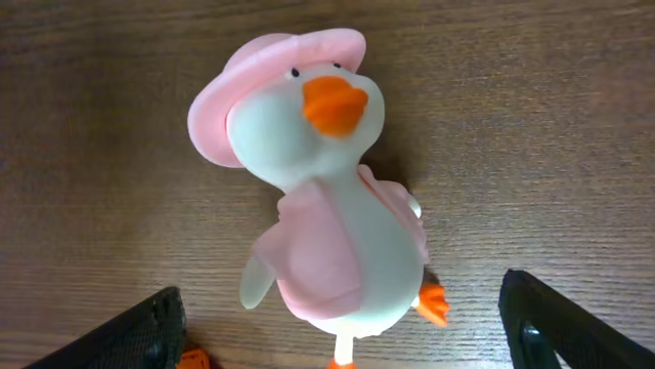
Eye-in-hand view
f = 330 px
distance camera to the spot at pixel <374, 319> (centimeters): 10.1
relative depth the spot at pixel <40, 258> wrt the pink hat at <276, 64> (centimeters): 7.2
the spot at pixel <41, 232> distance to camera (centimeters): 16.5
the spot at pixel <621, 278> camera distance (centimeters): 13.5
